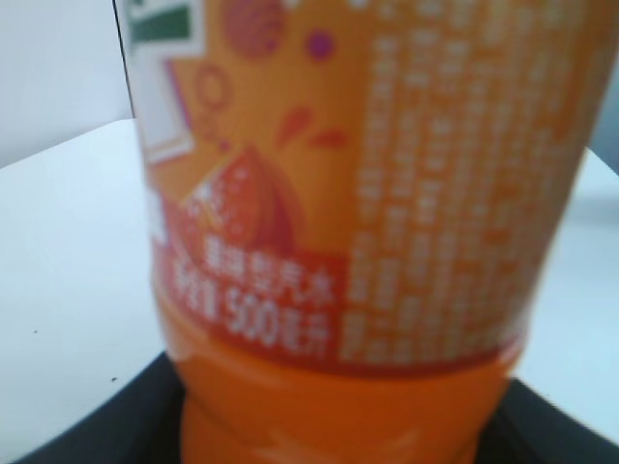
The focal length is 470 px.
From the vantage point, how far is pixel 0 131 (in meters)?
0.410

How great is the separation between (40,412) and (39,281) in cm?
7.9

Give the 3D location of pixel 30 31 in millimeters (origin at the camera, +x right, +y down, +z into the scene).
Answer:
(-236, -157, 406)

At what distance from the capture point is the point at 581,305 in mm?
192

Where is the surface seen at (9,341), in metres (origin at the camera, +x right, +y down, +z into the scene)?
(-0.110, 0.046, 0.176)

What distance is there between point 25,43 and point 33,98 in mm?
45

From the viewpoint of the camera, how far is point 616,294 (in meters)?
0.198

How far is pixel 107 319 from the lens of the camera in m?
0.187

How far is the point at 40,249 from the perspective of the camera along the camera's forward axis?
0.236 meters

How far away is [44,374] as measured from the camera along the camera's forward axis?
0.161 meters

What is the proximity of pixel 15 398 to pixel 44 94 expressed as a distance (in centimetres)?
35.6

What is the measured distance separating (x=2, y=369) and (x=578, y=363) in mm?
197

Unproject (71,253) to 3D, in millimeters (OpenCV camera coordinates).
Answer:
(-115, 18, 231)

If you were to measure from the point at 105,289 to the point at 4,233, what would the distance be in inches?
3.48

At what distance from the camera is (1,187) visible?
307 millimetres

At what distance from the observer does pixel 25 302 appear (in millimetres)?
198

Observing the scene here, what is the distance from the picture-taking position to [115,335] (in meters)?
0.178
